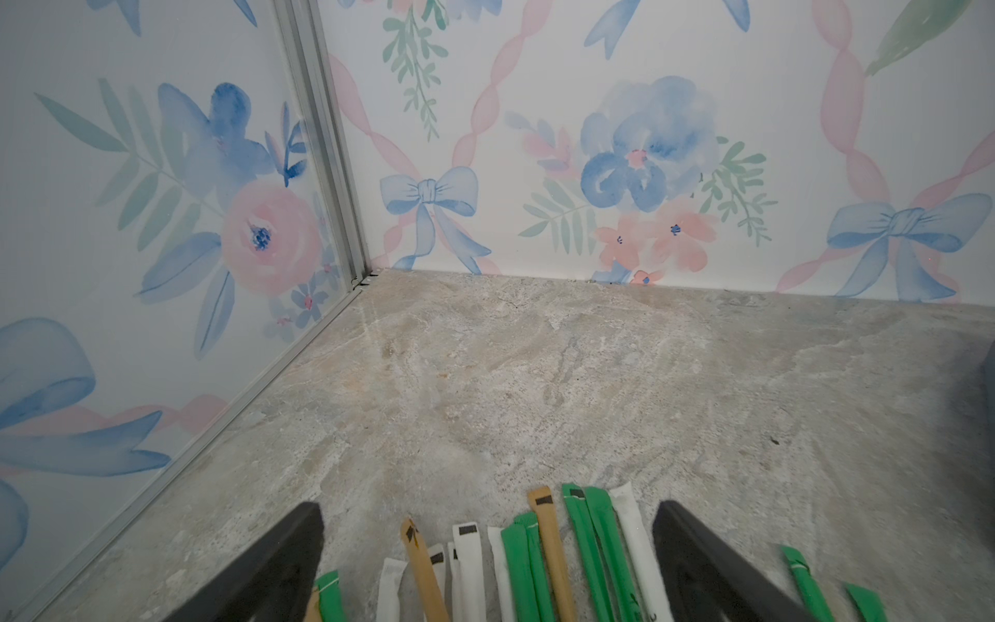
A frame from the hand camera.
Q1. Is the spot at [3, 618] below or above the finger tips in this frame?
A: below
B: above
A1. A: below

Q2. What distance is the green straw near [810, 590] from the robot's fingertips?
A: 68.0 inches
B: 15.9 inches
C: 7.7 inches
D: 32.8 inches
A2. C: 7.7 inches

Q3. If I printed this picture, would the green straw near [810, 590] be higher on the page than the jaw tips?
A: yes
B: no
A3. B: no

